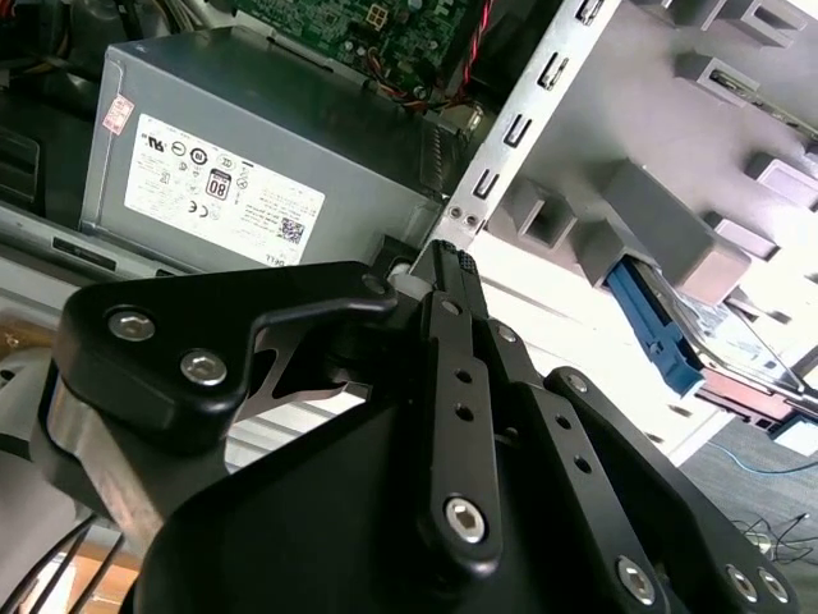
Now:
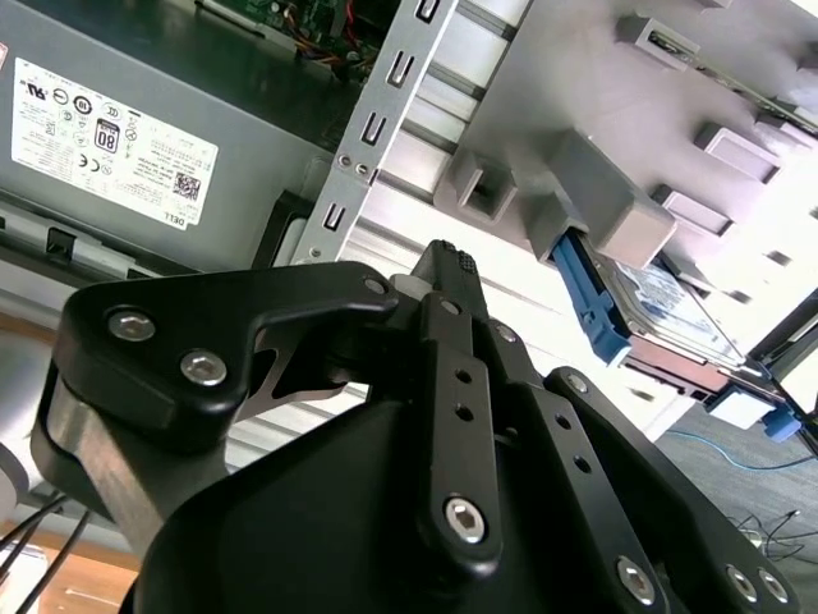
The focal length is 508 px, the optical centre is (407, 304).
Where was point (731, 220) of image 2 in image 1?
[778, 246]
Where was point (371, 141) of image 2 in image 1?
[482, 195]
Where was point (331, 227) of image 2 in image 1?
hidden
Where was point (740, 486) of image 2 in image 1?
[750, 490]
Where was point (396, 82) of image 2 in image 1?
[512, 142]
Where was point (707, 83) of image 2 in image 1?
[763, 118]
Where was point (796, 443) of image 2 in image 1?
hidden
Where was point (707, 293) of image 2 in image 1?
[755, 317]
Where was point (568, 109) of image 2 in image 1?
[624, 140]
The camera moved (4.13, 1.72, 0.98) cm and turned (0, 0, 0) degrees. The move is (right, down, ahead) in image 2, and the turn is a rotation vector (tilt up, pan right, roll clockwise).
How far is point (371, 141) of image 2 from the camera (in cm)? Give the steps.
Match in image 1: (482, 195)
Lens distortion: small
With the camera's turn undone = (482, 195) rotated by (0, 0, 0) degrees = (482, 195)
Disparity in x = 482 − 371 = 111 px
Pixels from centre = 482 − 407 = 75 px
Depth = (focal length × move right − pixels from centre × move ahead) / disparity = (508 × 4.13 − 75 × 0.98) / 111 = (2098.04 − 73.5) / 111 = 2024.54 / 111 = 18.2 cm
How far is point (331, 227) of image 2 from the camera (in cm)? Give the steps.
Match in image 1: hidden, so can't triangulate
Depth by eye ≈ 20.0 cm
